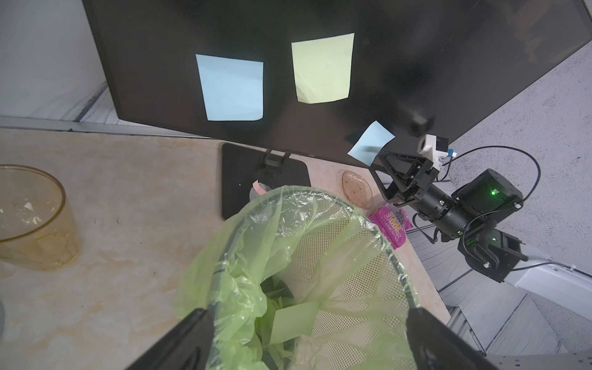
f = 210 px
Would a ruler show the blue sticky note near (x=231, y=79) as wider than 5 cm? yes
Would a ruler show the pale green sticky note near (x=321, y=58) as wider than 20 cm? no
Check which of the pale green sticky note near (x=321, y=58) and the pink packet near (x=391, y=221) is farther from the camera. Looks like the pink packet.
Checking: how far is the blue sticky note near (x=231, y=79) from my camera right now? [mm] Close to 258 mm.
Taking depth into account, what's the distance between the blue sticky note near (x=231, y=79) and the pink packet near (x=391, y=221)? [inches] The distance is about 24.1 in.
